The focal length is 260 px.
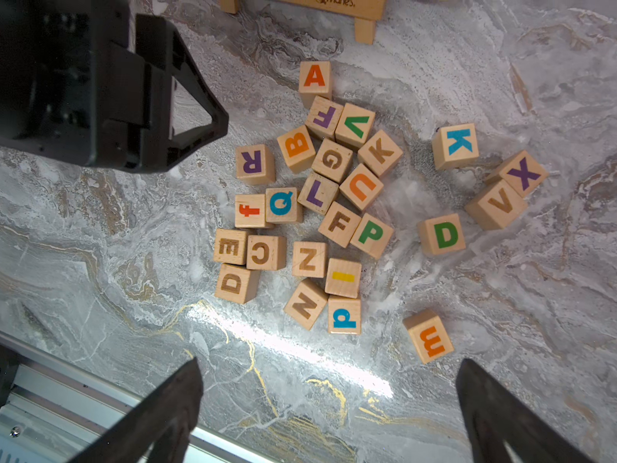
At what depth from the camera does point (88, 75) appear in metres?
0.11

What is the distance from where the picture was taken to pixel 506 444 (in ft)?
0.23

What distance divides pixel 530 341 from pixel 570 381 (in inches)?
1.78

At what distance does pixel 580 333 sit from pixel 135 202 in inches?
18.25

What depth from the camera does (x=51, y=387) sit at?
30.8cm

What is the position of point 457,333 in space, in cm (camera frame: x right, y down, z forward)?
(14.3, 9.0, 24.0)

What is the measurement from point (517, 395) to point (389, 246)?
0.17 m

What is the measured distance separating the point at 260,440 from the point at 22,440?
0.26 metres

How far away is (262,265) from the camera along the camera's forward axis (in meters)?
0.24

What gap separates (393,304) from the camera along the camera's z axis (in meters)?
0.25

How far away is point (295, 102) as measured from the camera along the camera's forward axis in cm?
27.9

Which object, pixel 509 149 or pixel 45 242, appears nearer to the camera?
pixel 509 149

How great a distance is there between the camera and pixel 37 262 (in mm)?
319

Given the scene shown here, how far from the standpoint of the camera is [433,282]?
0.25 metres

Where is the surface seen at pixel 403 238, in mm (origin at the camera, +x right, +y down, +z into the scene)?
(95, 6, 253)

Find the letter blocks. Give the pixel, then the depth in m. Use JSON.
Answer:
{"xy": [331, 160], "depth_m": 0.238}

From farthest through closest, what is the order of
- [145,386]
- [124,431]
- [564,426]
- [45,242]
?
1. [45,242]
2. [145,386]
3. [564,426]
4. [124,431]

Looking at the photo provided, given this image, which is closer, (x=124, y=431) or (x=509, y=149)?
(x=124, y=431)
